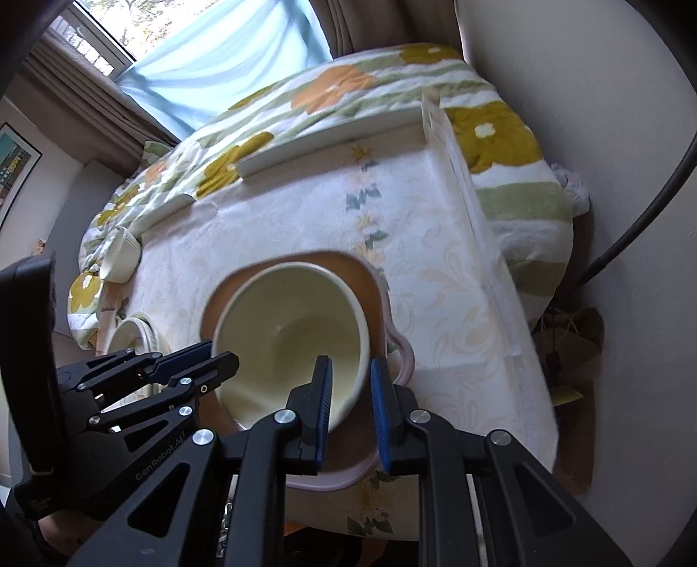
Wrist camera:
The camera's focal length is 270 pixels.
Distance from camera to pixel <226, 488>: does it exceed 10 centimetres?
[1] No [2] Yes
[1] No
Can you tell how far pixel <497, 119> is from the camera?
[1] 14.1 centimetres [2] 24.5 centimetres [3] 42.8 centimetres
[3] 42.8 centimetres
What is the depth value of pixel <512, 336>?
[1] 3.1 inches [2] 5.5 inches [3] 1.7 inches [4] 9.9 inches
[2] 5.5 inches
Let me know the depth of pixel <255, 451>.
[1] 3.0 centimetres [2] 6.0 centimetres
[2] 6.0 centimetres
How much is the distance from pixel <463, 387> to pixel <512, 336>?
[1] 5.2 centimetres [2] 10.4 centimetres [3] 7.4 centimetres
[1] 5.2 centimetres
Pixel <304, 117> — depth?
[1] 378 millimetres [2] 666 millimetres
[2] 666 millimetres
